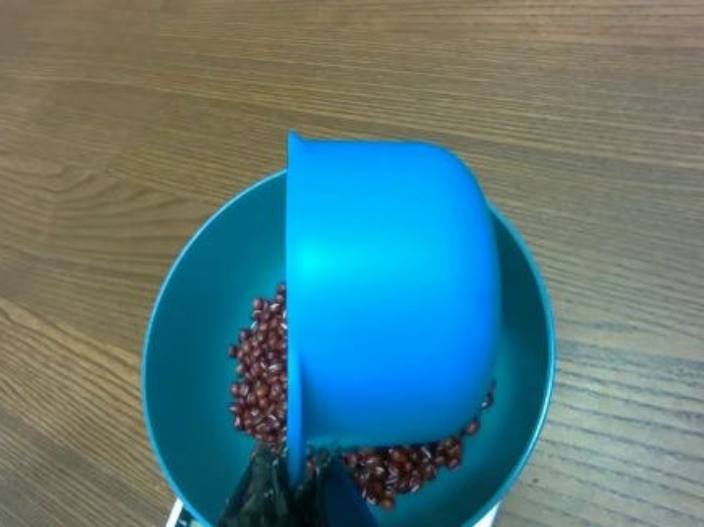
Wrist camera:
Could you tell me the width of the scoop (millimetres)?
45 mm.
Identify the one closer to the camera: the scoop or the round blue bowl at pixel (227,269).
The scoop.
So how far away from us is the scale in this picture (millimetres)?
285 mm.
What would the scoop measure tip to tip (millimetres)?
70 mm.
